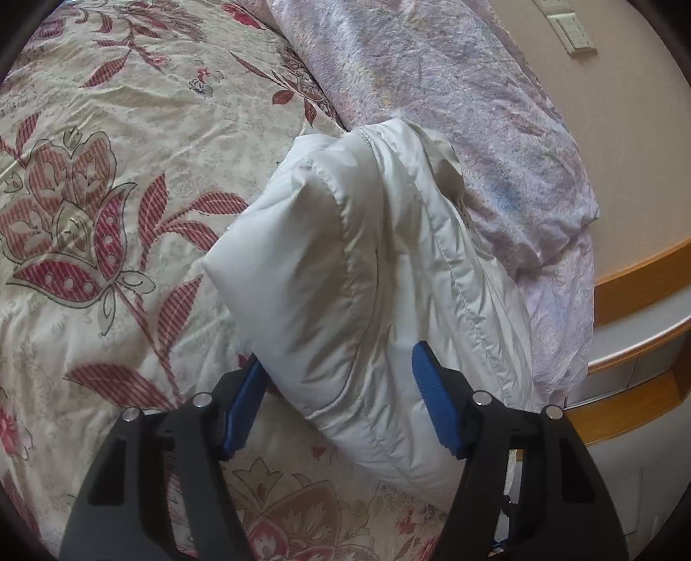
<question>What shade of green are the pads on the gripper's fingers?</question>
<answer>They're blue, not green</answer>
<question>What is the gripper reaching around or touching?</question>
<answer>A white quilted, puffy item</answer>
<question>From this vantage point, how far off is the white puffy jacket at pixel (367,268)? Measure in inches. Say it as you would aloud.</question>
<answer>Four inches.</answer>
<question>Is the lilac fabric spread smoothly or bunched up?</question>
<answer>The lilac fabric is bunched up and wrinkled.</answer>
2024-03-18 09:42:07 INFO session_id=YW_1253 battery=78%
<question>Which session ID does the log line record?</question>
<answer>The log line records session ID YW_1253.</answer>
